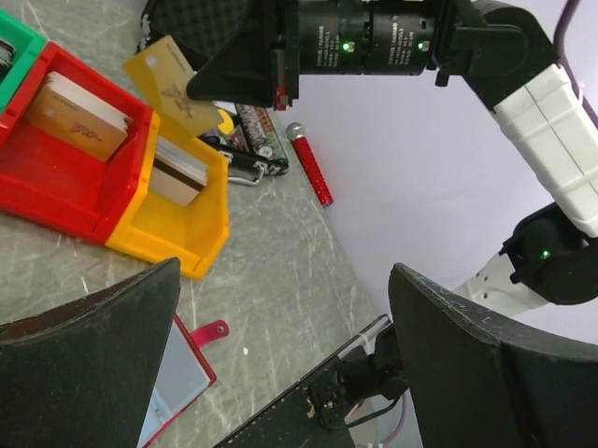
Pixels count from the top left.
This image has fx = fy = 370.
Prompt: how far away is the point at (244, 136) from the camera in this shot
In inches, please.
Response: ~28.2 inches

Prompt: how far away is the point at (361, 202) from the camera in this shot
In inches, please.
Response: ~34.6 inches

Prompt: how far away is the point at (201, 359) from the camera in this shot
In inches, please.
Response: ~16.5 inches

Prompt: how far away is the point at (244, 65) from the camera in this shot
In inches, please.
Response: ~12.1 inches

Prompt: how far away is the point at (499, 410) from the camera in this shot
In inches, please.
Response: ~2.6 inches

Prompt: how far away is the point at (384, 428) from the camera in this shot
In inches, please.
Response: ~25.1 inches

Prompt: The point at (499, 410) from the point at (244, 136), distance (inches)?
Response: ~27.4 inches

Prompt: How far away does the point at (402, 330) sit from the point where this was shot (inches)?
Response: ~5.1 inches

